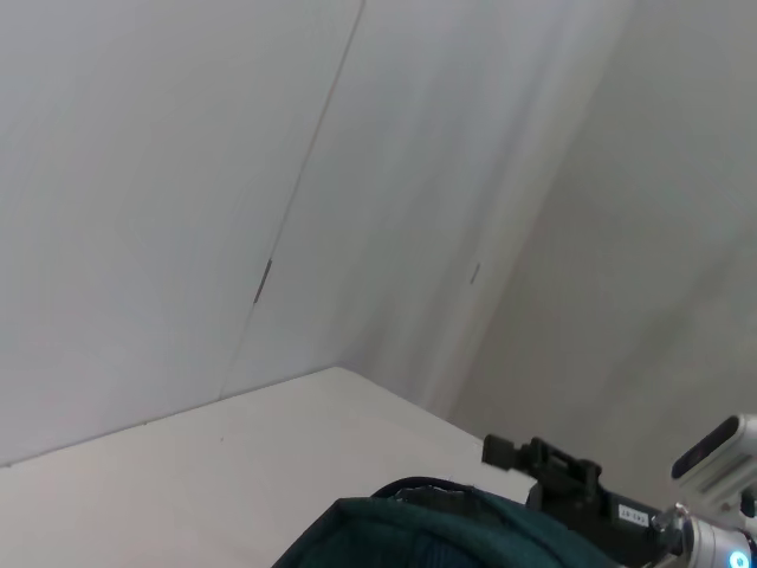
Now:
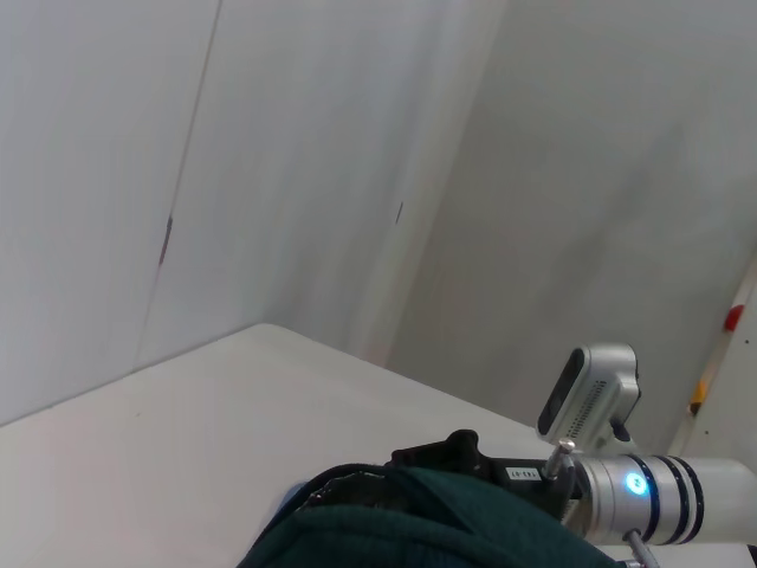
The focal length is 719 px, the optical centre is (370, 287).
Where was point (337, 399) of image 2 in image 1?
[404, 448]
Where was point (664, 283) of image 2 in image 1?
[741, 369]
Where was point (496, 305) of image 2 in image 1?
[564, 374]
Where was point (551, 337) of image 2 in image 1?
[619, 413]
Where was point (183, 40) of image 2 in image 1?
[303, 102]
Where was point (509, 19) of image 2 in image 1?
[598, 95]
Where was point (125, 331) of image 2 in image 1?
[218, 360]
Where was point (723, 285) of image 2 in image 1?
out of view
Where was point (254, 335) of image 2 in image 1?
[329, 377]
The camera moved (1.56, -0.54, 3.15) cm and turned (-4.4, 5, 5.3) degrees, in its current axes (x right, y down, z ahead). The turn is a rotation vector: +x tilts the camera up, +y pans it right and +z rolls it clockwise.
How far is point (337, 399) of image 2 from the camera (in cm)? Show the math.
In image 1: (404, 448)
Lens distortion: small
With the camera's turn undone = (404, 448) rotated by (4.4, -5, -5.3) degrees = (353, 390)
Parallax in x = 353 − 337 = 16 px
Pixels from centre = 353 − 370 = -17 px
Depth = (focal length × move right − pixels from centre × move ahead) ÷ parallax = (719 × 1.56 − (-17) × 3.15) ÷ 16 = (1121.64 − (-53.55)) ÷ 16 = 1175.19 ÷ 16 = 73.4 cm
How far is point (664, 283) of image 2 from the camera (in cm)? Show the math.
In image 1: (741, 369)
Lens distortion: small
With the camera's turn undone = (741, 369) rotated by (4.4, -5, -5.3) degrees = (667, 281)
Parallax in x = 667 − 664 = 3 px, too small to triangulate
Depth by eye ≈ 144.7 cm
